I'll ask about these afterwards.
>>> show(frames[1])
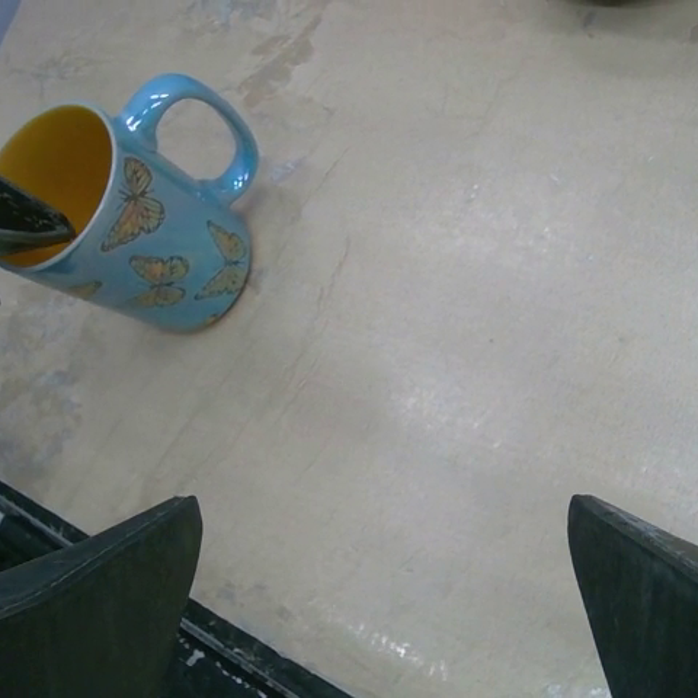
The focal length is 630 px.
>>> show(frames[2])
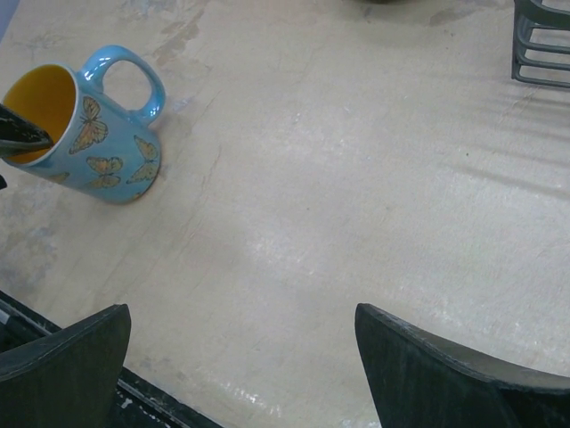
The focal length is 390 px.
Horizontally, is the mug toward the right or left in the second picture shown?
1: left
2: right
1
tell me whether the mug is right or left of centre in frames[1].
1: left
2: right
1
